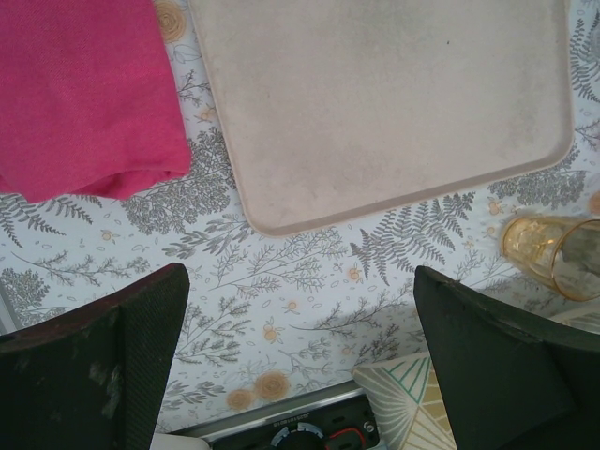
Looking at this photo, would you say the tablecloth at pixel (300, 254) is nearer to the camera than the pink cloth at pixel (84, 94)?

no

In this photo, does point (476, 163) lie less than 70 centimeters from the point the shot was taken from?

yes

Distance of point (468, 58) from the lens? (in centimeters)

Roughly 38.8 centimeters.

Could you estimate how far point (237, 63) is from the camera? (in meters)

0.358 meters.

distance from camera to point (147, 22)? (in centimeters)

Approximately 32.4 centimeters.

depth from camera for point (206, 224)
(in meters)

Point (206, 224) sits about 0.387 meters away.

